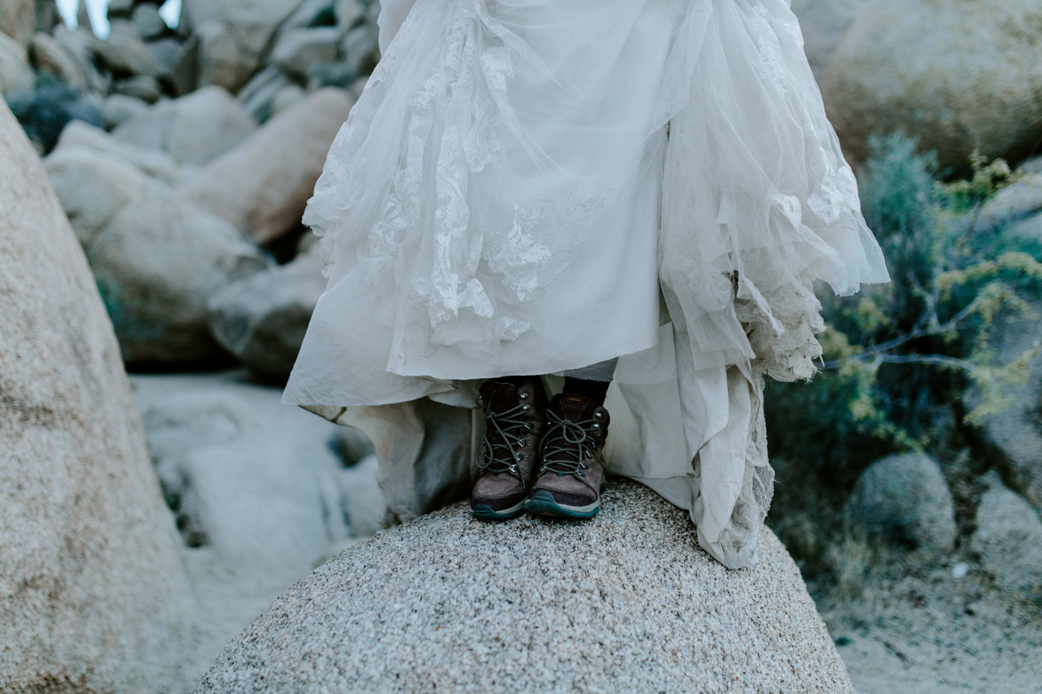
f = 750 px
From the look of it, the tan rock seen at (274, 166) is 3.79 m from the camera.
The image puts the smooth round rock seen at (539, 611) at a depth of 1.03 m.
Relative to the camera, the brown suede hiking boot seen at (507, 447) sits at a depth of 1.19 m.
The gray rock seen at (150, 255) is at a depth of 2.83 m.
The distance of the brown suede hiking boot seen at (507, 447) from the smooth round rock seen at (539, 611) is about 0.26 m.
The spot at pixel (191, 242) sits 2.97 m from the camera.
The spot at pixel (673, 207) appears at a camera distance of 1.12 m.
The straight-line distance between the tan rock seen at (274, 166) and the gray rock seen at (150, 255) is 1.13 m.
